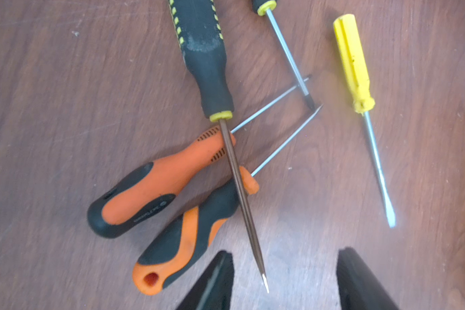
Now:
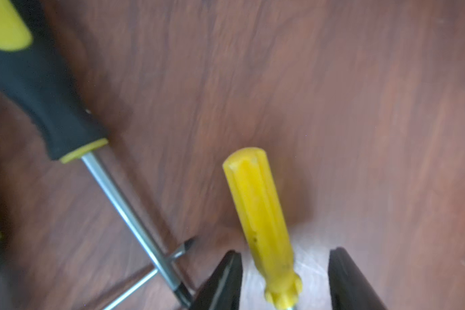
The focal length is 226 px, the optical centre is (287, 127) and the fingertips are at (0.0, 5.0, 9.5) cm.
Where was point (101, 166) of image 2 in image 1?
[272, 19]
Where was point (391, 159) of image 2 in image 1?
[411, 44]
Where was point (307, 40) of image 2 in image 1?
out of view
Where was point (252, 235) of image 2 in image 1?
[351, 58]
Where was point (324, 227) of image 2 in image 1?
[379, 79]
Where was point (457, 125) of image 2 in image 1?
[444, 30]
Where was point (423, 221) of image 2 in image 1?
[433, 84]
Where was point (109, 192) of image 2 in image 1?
[277, 33]
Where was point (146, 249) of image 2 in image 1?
[294, 70]
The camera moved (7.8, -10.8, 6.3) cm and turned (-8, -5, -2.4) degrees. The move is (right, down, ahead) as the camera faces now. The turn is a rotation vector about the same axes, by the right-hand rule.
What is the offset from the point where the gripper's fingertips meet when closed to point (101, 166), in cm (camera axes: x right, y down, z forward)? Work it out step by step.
Same point in image 1: (272, 19)
Lens distortion: small
Corrected for the turn = (272, 19) rotated by (8, 5, 2.4) degrees = (297, -23)
Disparity in x = 297 − 101 = 196 px
Pixels from centre = 297 − 287 = 10 px
Depth = (focal length × move right − pixels from centre × move ahead) ÷ disparity = (226 × 7.8 − 10 × 6.3) ÷ 196 = (1762.8 − 63) ÷ 196 = 1699.8 ÷ 196 = 8.7 cm
Right of the camera = (x − centre x) × depth ÷ focal length = (101 − 287) × 8.7 ÷ 226 = -7.2 cm
Down from the camera = (y − centre y) × depth ÷ focal length = (166 − 127) × 8.7 ÷ 226 = 1.5 cm
Offset = (right, down, depth) − fingertips = (-7.2, 1.5, 8.7) − (0.0, 5.0, 9.5) = (-7.2, -3.5, -0.8) cm
Between the fingers? no
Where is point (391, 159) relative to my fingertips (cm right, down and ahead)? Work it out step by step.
Same point in image 1: (411, 44)
Lens distortion: small
Corrected for the turn = (411, 44) rotated by (8, 5, 2.4) degrees = (452, 6)
Disparity in y = 6 − 159 = -153 px
Pixels from centre = 6 − 127 = -121 px
Depth = (focal length × move down − pixels from centre × move ahead) ÷ disparity = (226 × (-10.8) − (-121) × 6.3) ÷ (-153) = (-2440.8 − (-762.3)) ÷ (-153) = -1678.5 ÷ (-153) = 11.0 cm
Right of the camera = (x − centre x) × depth ÷ focal length = (391 − 287) × 11.0 ÷ 226 = 5.1 cm
Down from the camera = (y − centre y) × depth ÷ focal length = (159 − 127) × 11.0 ÷ 226 = 1.6 cm
Offset = (right, down, depth) − fingertips = (5.1, 1.6, 11.0) − (0.0, 5.0, 9.5) = (5.1, -3.4, 1.5) cm
Between the fingers? no
